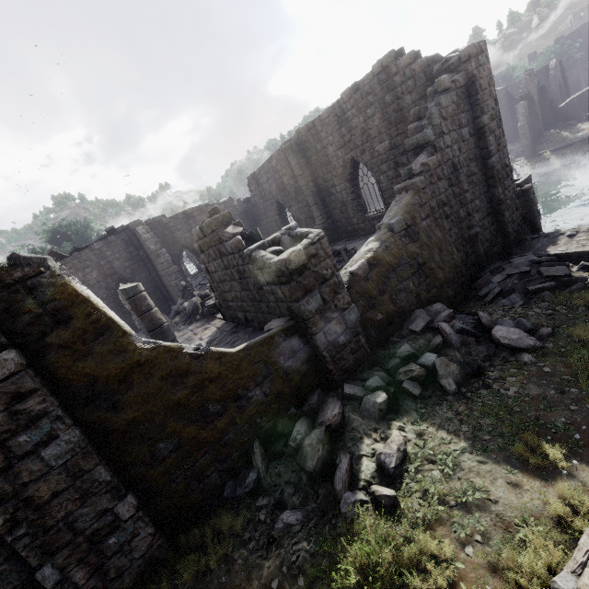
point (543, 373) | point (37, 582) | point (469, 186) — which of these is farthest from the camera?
point (469, 186)

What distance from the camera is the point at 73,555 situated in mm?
4359

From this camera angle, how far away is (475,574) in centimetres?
339

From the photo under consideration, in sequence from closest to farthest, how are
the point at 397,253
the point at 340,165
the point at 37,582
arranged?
the point at 37,582
the point at 397,253
the point at 340,165

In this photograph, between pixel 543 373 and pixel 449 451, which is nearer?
pixel 449 451

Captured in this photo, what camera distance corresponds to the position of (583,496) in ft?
12.3

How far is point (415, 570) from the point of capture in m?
3.51

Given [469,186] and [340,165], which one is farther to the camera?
[340,165]

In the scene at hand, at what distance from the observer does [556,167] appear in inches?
1142

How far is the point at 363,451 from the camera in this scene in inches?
208

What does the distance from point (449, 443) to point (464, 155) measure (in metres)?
9.57

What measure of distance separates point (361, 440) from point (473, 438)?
1.89 metres

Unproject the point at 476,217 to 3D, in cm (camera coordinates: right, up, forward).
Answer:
(664, 281, 1076)

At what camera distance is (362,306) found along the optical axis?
775 cm

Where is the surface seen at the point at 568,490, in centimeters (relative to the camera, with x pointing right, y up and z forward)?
(356, -254, 383)

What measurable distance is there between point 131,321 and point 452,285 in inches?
852

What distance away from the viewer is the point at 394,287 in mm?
8305

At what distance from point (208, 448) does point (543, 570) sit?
5010 mm

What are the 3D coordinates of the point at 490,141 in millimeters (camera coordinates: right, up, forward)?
(6978, 5467, 10508)

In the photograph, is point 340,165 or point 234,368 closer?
point 234,368

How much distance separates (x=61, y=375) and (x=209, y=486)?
3352 millimetres

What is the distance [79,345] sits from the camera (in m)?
4.61

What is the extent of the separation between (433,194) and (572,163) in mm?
30197
